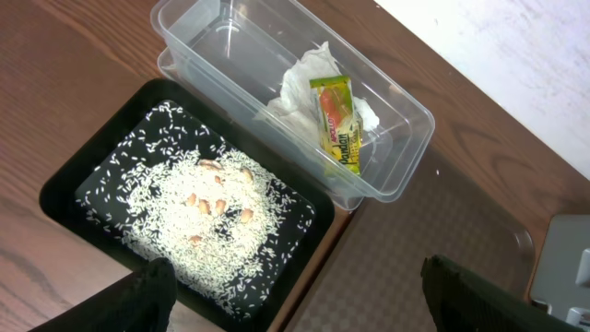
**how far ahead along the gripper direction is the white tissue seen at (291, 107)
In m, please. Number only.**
0.328

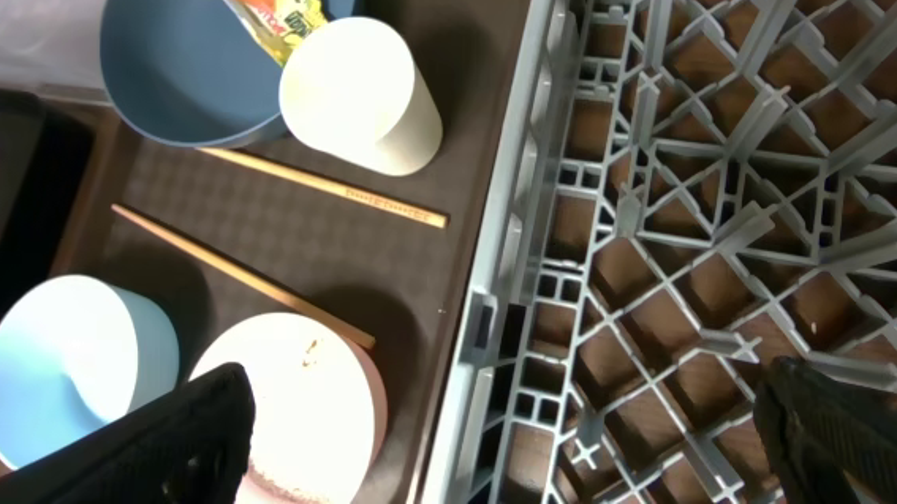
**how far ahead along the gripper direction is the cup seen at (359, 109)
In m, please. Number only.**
0.210

